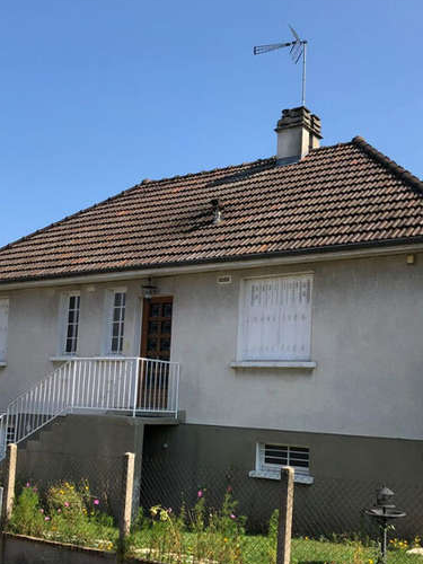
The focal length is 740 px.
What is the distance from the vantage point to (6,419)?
15.5m

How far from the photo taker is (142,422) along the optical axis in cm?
1293

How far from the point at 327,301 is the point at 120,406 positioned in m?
4.34

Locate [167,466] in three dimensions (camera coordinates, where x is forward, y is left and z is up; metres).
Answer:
(13.76, 0.83, -3.47)

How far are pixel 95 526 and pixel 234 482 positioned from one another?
3762 mm

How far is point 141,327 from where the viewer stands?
15.0 metres

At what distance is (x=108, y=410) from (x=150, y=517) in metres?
2.11

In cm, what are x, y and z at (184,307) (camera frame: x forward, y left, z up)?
(1439, 53, -49)

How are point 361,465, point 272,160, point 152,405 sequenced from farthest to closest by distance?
point 272,160 → point 152,405 → point 361,465

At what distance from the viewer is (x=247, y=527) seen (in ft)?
40.9

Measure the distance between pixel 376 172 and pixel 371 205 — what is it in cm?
162

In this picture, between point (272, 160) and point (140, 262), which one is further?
point (272, 160)

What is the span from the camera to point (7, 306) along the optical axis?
57.8 feet

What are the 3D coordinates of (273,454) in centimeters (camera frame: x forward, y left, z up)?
(1280, -108, -299)

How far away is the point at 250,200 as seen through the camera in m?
15.7

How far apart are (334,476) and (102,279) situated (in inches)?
254

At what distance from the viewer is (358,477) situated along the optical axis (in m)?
11.6

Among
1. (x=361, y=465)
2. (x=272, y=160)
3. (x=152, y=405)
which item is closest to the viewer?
(x=361, y=465)

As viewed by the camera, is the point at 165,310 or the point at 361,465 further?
the point at 165,310

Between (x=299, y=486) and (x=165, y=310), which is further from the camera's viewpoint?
(x=165, y=310)

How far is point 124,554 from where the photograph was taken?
8246mm

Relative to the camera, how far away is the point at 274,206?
581 inches

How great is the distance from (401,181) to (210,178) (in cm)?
602
